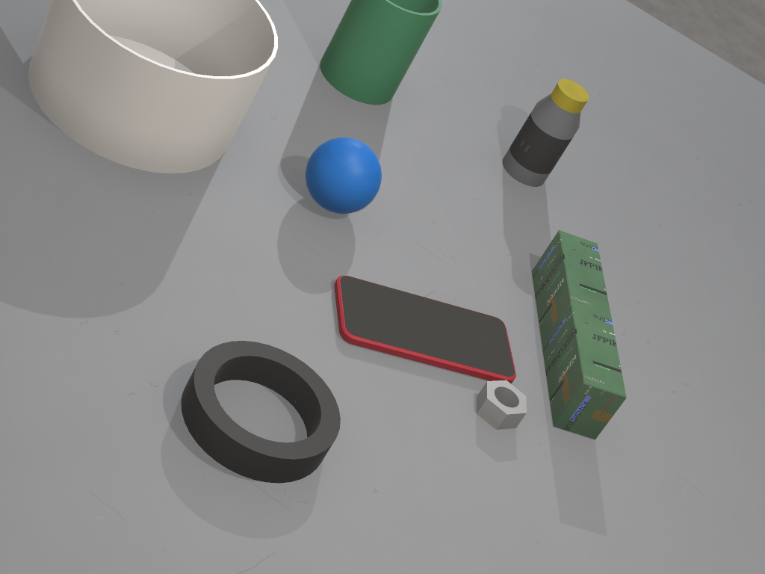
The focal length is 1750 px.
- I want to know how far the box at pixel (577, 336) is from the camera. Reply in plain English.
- Seen from the camera, the box at pixel (577, 336) lies at a depth of 4.3 ft.
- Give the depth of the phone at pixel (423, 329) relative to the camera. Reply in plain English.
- In camera coordinates, the phone at pixel (423, 329) has a depth of 4.3 ft.
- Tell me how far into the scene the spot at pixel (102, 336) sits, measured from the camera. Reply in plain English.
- In this image, the depth of the spot at pixel (102, 336) is roughly 3.8 ft.
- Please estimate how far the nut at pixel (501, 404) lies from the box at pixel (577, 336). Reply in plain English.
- The real-world distance between the nut at pixel (501, 404) and the box at pixel (577, 336) is approximately 0.3 ft.
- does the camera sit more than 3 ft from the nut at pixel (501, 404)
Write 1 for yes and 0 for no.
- 1
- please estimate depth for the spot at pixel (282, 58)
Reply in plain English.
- The distance between the lens and the spot at pixel (282, 58) is 5.0 ft.
